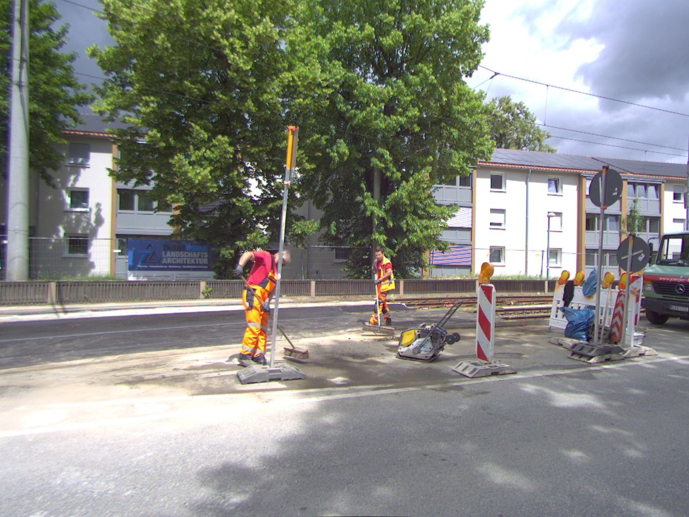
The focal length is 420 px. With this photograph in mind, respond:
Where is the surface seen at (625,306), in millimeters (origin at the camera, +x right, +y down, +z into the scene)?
(4937, 811, 7215)

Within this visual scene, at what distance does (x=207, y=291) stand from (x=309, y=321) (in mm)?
6247

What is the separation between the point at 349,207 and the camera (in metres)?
21.9

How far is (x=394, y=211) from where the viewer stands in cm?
1964

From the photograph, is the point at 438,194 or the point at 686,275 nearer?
the point at 686,275

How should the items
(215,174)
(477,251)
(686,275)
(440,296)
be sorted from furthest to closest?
(477,251)
(440,296)
(215,174)
(686,275)

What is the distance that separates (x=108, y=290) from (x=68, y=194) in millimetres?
17312

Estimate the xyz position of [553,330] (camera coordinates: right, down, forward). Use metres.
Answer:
(4.47, 1.47, 8.81)

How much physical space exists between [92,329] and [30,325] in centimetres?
150

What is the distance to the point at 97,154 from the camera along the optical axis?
26.0 meters

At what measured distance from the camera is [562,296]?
8.75 m

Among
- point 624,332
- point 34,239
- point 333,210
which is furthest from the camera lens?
point 34,239

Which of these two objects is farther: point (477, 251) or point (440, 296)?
point (477, 251)

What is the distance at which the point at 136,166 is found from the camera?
56.3 feet

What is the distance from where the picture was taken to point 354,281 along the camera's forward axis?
16918 mm

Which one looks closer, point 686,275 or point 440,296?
point 686,275

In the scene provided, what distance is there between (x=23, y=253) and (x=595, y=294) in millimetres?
14285

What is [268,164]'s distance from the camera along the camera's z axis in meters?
17.3

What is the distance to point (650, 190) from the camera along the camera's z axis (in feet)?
108

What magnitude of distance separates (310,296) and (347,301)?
268 cm

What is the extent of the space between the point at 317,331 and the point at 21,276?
345 inches

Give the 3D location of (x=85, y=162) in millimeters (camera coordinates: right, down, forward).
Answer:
(-15332, -5486, 26067)

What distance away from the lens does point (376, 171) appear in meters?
20.1
